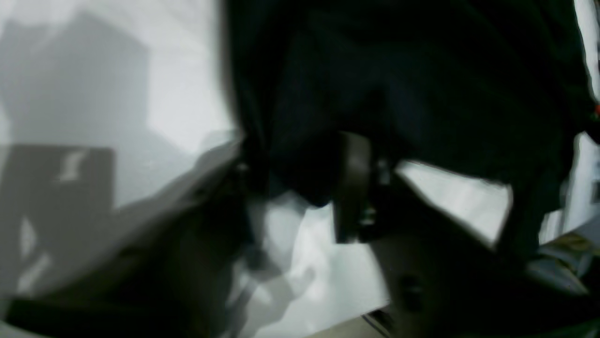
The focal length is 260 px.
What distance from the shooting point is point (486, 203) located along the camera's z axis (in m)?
0.26
